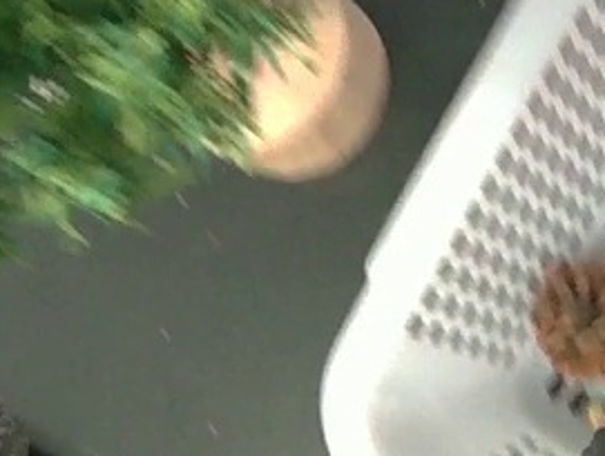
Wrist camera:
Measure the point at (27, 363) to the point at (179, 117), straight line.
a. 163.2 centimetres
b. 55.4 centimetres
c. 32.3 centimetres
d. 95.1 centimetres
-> c
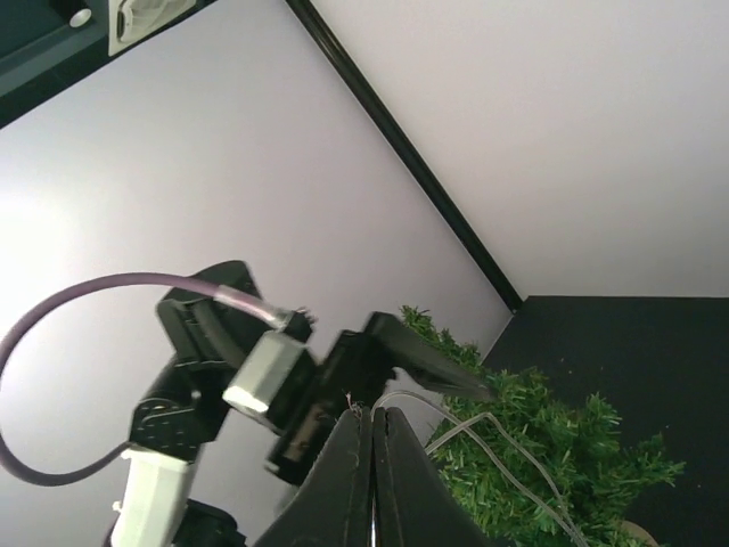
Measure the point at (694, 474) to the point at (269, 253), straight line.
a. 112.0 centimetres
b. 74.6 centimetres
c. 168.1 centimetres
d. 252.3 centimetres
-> b
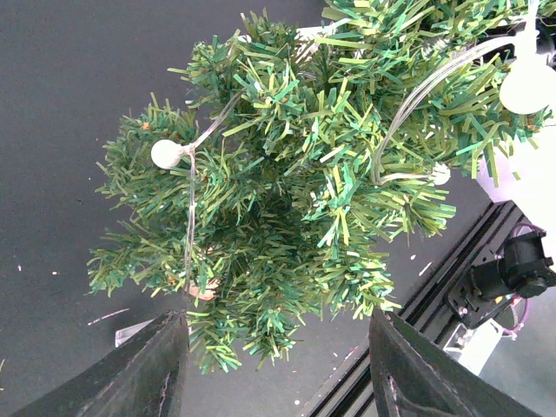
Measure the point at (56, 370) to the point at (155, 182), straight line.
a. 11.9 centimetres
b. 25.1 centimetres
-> b
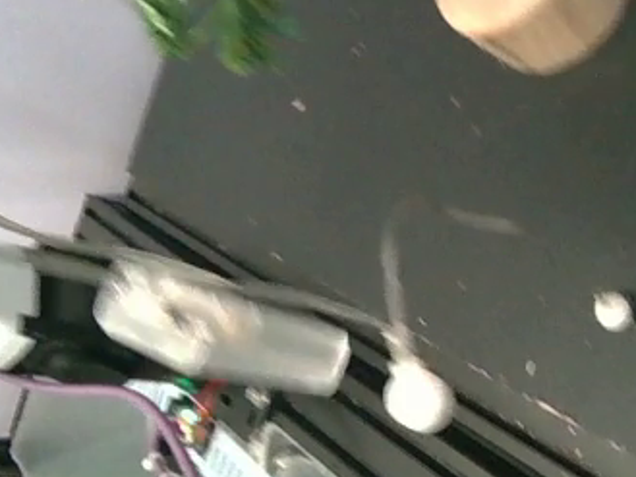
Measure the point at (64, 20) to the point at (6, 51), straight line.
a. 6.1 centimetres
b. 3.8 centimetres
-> a
